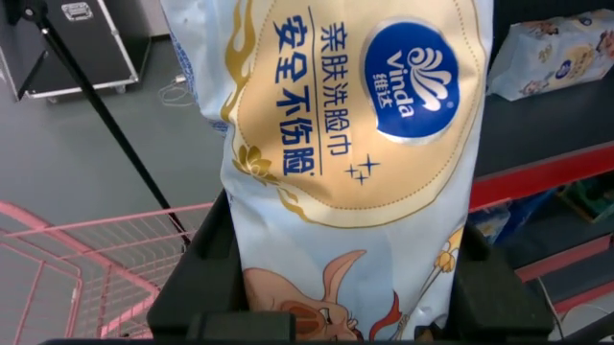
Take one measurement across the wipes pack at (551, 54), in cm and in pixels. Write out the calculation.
True span ~ 11.6 cm
Opposite edges: (546, 20), (557, 89)
Span in the image = sqrt((557 - 546)**2 + (89 - 20)**2) = 70 px
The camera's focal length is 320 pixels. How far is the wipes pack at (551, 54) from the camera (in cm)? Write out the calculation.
Distance from the camera = focal length * true span / span in the image = 320 * 11.6 / 70 = 53.0 cm
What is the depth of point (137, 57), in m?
2.28
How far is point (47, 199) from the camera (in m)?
1.63
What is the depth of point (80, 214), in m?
1.56
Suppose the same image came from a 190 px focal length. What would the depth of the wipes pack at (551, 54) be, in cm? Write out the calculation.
Distance from the camera = focal length * true span / span in the image = 190 * 11.6 / 70 = 31.5 cm
